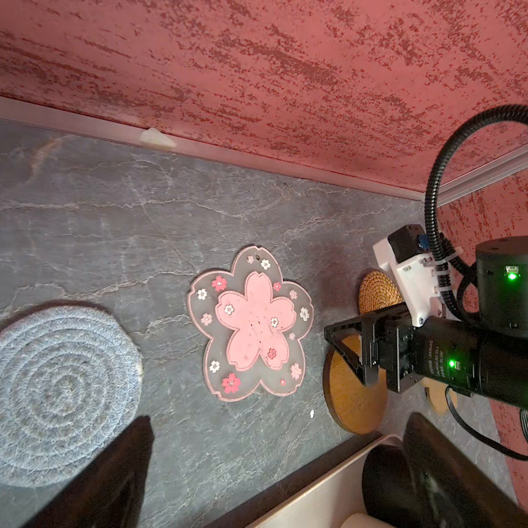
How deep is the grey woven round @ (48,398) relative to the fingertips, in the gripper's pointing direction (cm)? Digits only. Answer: 7.9
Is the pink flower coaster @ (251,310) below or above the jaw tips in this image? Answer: above
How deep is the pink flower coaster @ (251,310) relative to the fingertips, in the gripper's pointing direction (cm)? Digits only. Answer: 19.9
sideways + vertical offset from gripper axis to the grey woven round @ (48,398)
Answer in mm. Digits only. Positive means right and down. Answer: -157, 81
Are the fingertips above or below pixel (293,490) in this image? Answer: above
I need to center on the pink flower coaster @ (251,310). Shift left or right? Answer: left
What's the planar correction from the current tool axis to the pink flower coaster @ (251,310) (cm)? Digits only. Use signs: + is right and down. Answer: -2.9, 9.9
